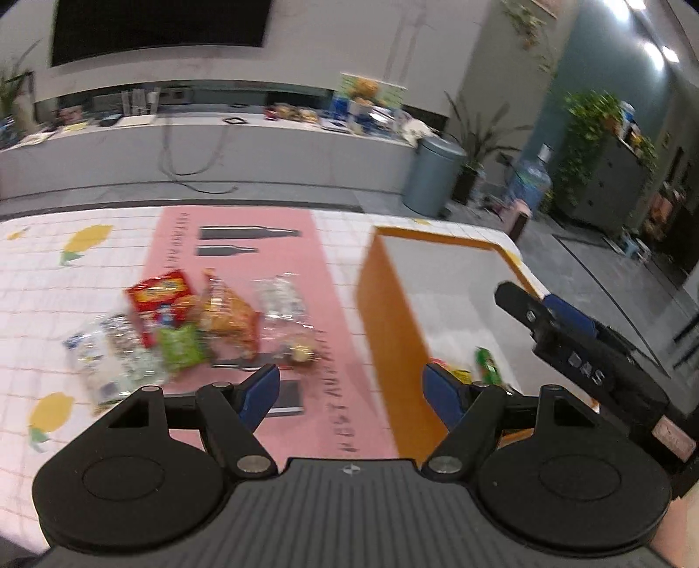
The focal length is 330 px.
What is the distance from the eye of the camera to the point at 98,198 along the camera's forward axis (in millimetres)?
1183

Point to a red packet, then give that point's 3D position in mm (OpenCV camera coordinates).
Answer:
(160, 302), at (-234, 12, 349)

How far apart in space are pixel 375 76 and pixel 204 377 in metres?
1.779

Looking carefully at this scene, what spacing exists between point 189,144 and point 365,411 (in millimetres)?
1475

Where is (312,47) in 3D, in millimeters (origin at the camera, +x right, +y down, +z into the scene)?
(-203, -1256, 1318)

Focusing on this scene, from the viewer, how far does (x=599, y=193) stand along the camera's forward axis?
6.997ft

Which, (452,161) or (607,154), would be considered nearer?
(452,161)

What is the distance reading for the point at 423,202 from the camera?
1.651 m

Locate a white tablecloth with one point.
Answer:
(53, 283)

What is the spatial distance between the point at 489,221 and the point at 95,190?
89.03 inches

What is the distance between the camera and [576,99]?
1689mm

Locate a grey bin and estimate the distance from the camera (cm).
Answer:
(433, 174), 153.9 cm

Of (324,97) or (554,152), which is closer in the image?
(324,97)

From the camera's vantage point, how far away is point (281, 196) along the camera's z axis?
4.943 ft

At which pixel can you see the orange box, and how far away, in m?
[384,314], 0.364 m

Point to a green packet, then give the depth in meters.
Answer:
(487,365), 0.409 meters

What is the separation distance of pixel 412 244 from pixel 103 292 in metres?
0.445

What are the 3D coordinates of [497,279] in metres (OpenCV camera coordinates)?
(0.222, -0.020, 0.465)

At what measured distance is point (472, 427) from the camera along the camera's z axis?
73 mm

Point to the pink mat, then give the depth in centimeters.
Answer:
(331, 306), 45.3 centimeters

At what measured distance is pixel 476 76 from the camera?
1.603 m

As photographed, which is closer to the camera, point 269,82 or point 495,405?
point 495,405

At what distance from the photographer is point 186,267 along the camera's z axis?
0.441 meters
